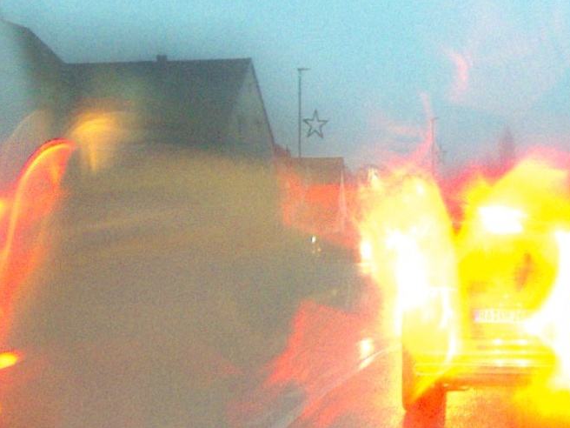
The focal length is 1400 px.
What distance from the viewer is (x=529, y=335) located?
36.6 ft

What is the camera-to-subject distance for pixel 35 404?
6820 mm

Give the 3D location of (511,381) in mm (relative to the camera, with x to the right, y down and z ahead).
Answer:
(1804, 1274, 11099)

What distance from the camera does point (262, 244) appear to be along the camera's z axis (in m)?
32.2

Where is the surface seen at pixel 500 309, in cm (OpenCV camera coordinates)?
(173, 73, 1123)

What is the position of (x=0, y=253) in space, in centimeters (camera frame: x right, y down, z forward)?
(-130, 18, 668)

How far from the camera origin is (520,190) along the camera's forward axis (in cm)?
1114

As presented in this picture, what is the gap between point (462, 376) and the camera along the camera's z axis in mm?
11152

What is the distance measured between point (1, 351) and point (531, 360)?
553 cm

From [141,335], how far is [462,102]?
8.91 m

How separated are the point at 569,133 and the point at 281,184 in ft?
160

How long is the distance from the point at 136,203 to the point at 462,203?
3969cm

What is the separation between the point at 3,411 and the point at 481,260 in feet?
18.4

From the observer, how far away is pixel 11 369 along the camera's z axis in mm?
6692

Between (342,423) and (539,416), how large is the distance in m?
1.58

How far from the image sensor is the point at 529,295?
1118cm

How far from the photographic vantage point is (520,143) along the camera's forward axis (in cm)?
1124

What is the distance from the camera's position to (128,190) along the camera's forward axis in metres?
50.4
